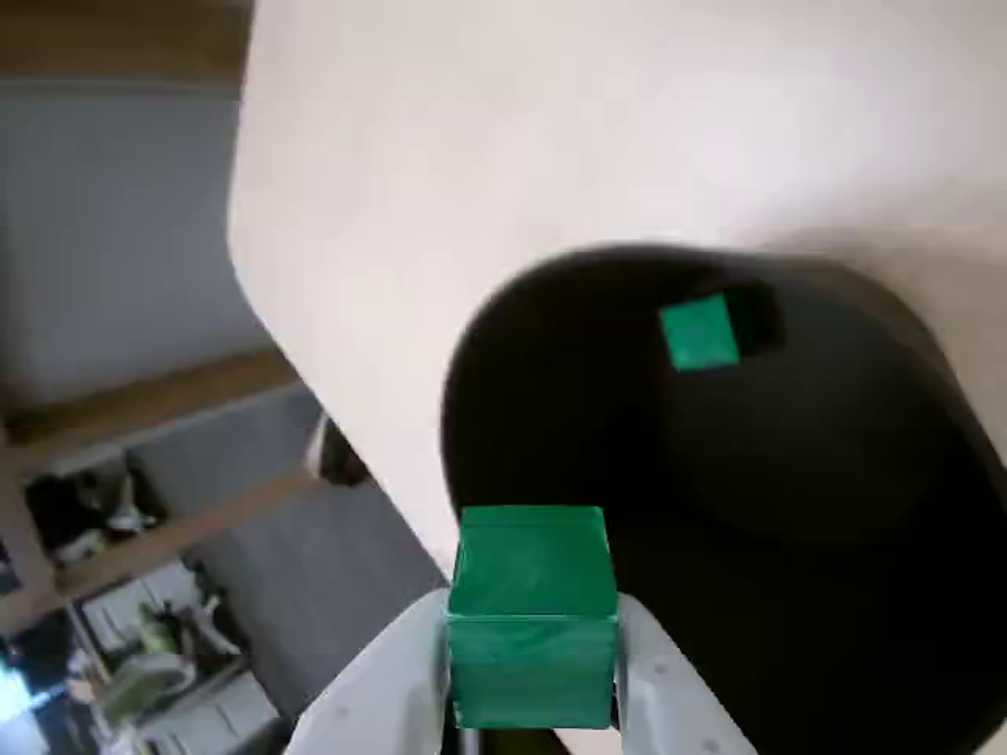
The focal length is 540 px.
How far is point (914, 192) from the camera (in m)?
0.151
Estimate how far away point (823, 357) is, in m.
0.179
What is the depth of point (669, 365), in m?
0.212
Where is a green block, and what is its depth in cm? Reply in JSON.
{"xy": [697, 326], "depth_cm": 18.9}
